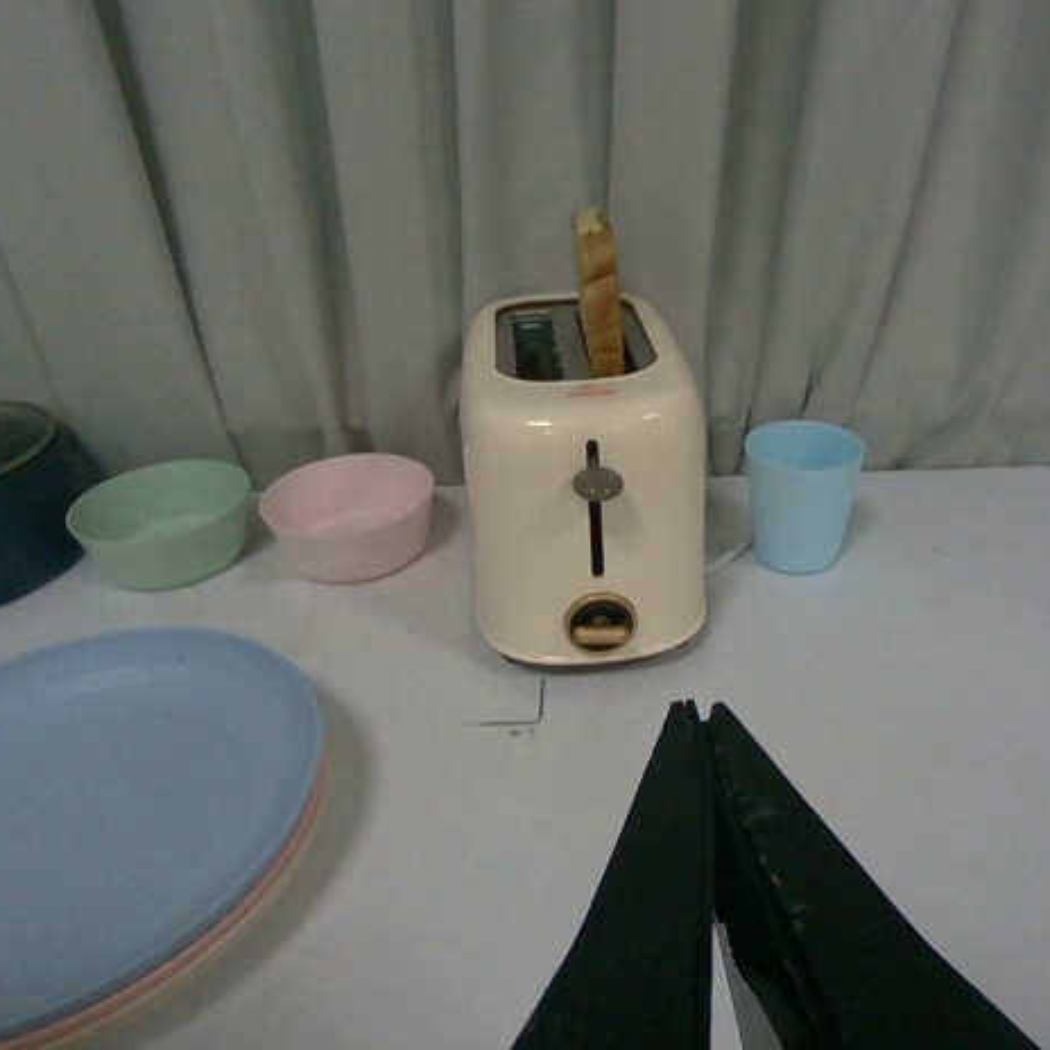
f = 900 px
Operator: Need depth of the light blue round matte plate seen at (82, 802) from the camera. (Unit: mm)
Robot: 431mm
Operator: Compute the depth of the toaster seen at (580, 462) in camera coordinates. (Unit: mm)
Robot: 445mm
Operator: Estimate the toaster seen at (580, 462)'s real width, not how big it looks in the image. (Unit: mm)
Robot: 126mm
